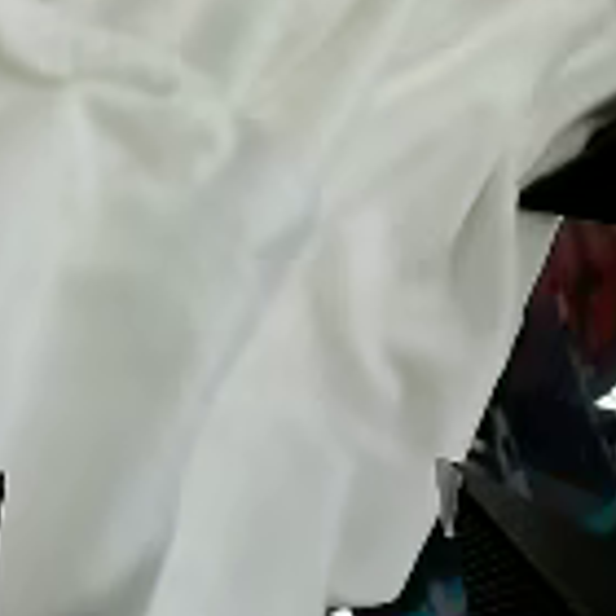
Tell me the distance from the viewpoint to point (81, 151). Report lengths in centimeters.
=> About 27.0 cm.
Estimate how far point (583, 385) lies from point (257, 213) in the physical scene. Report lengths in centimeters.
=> Just about 17.0 cm.
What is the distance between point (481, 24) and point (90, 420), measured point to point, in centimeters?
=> 18.6 cm or so.
